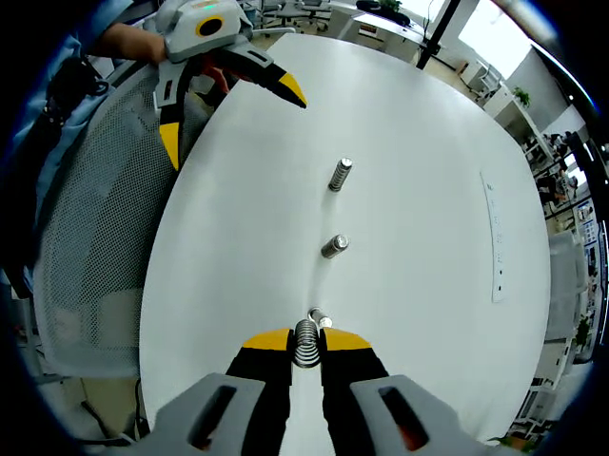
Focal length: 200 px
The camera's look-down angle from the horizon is 72°.
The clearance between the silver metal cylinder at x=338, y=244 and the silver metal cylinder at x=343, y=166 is 7.3 cm.
